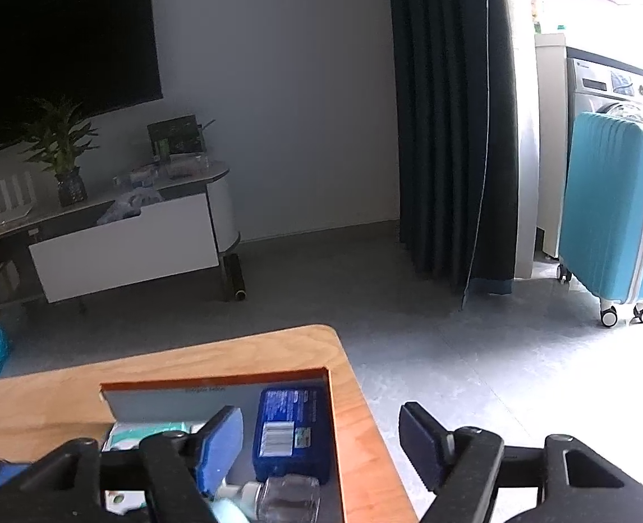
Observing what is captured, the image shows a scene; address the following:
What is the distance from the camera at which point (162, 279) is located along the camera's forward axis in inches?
61.13

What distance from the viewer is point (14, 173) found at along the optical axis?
4.177ft

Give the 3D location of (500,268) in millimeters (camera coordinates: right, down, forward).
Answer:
(533, 12, 1170)

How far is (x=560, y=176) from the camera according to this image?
51.93 inches

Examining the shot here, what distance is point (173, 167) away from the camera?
1302mm

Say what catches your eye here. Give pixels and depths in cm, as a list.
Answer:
- teal suitcase [617, 211]: 93.6 cm
- potted plant [61, 155]: 116.4 cm
- media console [120, 250]: 110.7 cm

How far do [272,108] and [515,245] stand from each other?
0.954 meters

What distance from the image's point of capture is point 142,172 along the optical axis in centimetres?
123.6

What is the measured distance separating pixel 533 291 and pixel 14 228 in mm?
1733

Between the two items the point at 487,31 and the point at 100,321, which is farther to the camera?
the point at 100,321

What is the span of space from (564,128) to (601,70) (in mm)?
307

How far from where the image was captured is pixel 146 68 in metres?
1.268

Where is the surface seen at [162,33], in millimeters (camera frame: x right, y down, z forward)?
(-557, -832, 1267)

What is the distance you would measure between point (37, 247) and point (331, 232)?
1.101 m

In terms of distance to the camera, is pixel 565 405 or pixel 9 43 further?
pixel 9 43

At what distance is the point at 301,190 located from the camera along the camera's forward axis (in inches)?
63.65

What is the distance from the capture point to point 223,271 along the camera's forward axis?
4.369ft
